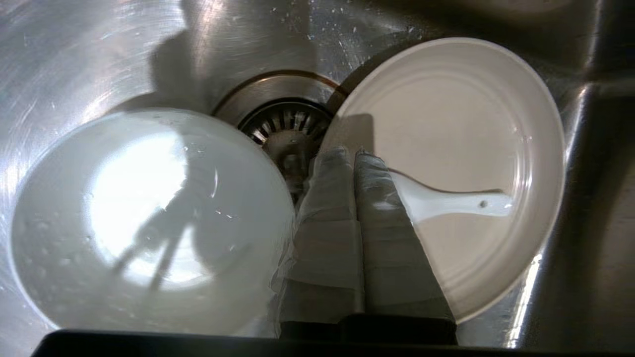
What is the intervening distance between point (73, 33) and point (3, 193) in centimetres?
9.3

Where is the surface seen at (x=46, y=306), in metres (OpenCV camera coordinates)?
(-0.124, 0.058, 0.144)

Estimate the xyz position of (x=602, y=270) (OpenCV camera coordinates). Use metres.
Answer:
(0.251, 0.081, 0.280)

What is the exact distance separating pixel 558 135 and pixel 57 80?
33.9 cm

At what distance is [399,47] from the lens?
8.64 inches

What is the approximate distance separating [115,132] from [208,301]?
11.5 cm

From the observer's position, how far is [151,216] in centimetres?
19.3

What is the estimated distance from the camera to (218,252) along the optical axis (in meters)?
0.212

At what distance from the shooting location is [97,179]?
17.5cm

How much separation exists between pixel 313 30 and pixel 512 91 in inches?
6.13

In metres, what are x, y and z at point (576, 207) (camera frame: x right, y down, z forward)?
(0.228, 0.024, 0.280)

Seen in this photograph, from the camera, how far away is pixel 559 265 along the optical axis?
289 millimetres

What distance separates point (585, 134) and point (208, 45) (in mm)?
305

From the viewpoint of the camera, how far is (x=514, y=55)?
22.2 centimetres

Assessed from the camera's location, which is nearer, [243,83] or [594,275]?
[243,83]

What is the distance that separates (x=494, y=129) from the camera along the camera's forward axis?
0.816ft

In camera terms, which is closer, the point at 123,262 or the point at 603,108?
the point at 123,262

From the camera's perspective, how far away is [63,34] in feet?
0.546

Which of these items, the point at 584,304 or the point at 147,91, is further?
the point at 584,304

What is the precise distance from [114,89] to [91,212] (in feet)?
0.231

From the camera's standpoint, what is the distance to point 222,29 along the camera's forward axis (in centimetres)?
18.8
